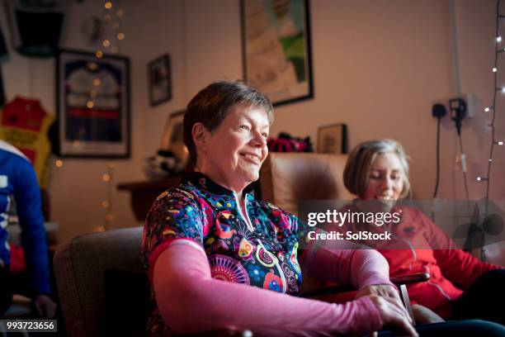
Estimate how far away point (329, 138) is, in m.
2.561
